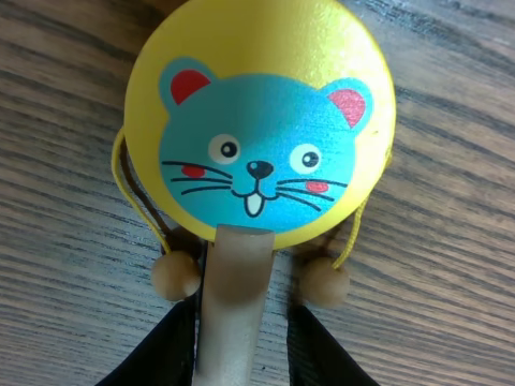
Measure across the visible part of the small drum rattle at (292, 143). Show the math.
Real size ≈ 5.9 cm
Edges: (130, 202), (395, 106)
Apparent size = √((395 − 130)² + (202 − 106)²) = 282 px
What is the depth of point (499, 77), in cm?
6.8
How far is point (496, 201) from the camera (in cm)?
8.0
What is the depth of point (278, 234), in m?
0.073
